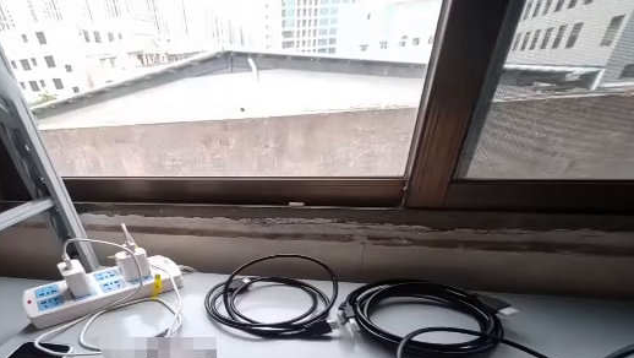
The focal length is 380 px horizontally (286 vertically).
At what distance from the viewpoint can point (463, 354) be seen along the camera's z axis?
39.5 centimetres

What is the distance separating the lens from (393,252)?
57.8cm

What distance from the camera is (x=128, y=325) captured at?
0.405 m

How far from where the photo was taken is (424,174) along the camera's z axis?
0.554 meters

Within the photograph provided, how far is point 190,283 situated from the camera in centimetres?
51.8

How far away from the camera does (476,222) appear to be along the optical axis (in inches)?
22.53

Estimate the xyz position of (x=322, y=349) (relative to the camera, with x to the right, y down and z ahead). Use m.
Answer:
(0.014, 0.244, 0.396)

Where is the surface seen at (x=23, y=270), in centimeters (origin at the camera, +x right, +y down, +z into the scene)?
(-54.2, 20.5, 59.2)

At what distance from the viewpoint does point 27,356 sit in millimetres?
337

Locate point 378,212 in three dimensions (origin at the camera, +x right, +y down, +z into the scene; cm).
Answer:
(8.2, 6.3, 57.6)

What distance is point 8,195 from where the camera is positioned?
657 mm

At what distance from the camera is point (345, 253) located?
0.584 m
